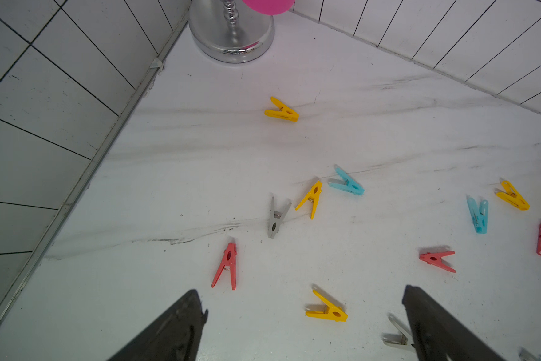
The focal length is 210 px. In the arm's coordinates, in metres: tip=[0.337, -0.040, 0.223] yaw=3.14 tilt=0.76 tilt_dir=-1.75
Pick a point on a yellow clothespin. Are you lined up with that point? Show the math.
Yellow clothespin: at (329, 309)
Going straight down, the gripper lands at: (272, 258)
Offset right in the picture ≈ 0.078 m
Offset up in the picture ≈ -0.061 m
Picture right, in the arm's axes = (cos(yaw), sin(yaw)) = (cos(3.14), sin(3.14)) = (-1.000, 0.002)
Picture up, in the arm's axes = (-sin(yaw), cos(yaw)) = (-0.002, -1.000)
Move = offset right × picture right + offset up × picture up = 0.078 × (-1.000, 0.002) + (-0.061) × (-0.002, -1.000) = (-0.078, 0.061) m
Target = tip + move = (0.337, -0.040) + (-0.078, 0.061) = (0.259, 0.021) m
Distance to move = √((-0.078)² + 0.061²) = 0.099 m
Lined up (within 0.02 m)? 0.099 ≥ 0.02, so no
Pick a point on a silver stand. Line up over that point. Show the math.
Silver stand: at (231, 42)
Going straight down, the gripper lands at: (272, 258)
Offset right in the picture ≈ -0.081 m
Offset up in the picture ≈ 0.332 m
Picture right, in the arm's axes = (cos(yaw), sin(yaw)) = (cos(3.14), sin(3.14)) = (-1.000, 0.002)
Picture up, in the arm's axes = (-sin(yaw), cos(yaw)) = (-0.002, -1.000)
Move = offset right × picture right + offset up × picture up = -0.081 × (-1.000, 0.002) + 0.332 × (-0.002, -1.000) = (0.080, -0.332) m
Target = tip + move = (0.337, -0.040) + (0.080, -0.332) = (0.417, -0.372) m
Distance to move = √(0.080² + (-0.332)²) = 0.342 m
Lined up already (within 0.02 m)? 0.342 ≥ 0.02, so no
